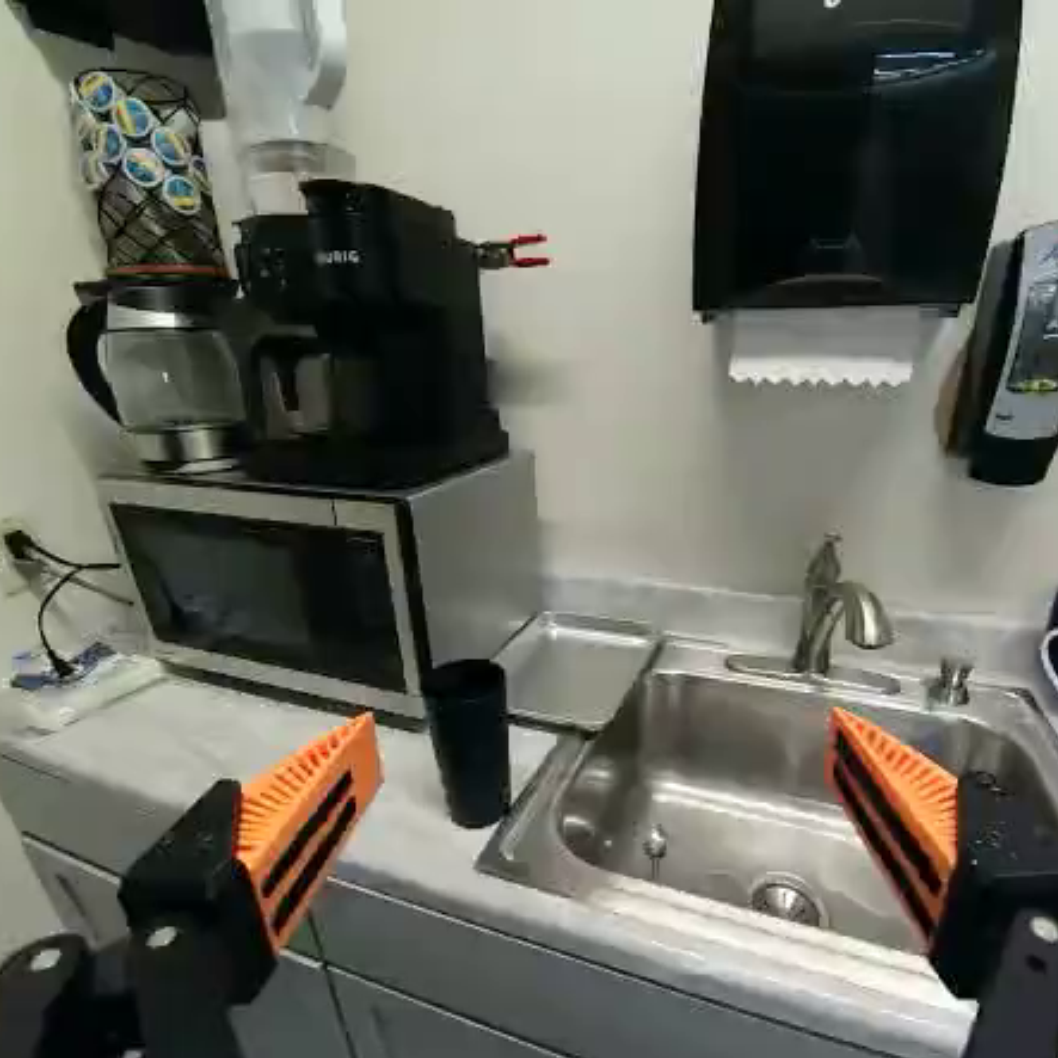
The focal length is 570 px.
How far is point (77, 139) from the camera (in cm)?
78.3
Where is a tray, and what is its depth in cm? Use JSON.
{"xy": [571, 667], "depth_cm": 93.5}
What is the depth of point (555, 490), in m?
1.044
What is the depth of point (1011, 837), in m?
0.118
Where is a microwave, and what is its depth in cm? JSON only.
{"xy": [318, 591], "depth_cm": 72.8}
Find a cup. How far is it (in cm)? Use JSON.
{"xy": [488, 786], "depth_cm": 61.0}
